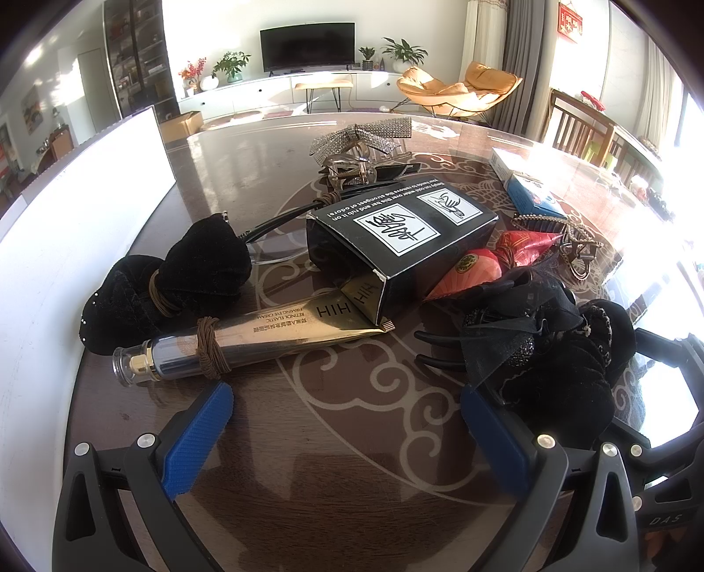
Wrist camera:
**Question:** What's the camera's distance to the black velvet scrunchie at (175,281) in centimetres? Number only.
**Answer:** 10.1

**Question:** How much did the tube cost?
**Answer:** The photo can't tell us what the tube cost.

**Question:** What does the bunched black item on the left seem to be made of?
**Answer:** It seems to be made of a soft, velvety fabric.

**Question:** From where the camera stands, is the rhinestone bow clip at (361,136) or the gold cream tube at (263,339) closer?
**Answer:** gold cream tube

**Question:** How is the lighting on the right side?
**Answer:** It is very bright and overexposed, with glare on the tabletop.

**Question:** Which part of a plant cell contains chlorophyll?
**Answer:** The chloroplasts

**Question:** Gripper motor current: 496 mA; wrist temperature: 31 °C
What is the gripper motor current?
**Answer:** The gripper motor current is 496 mA.

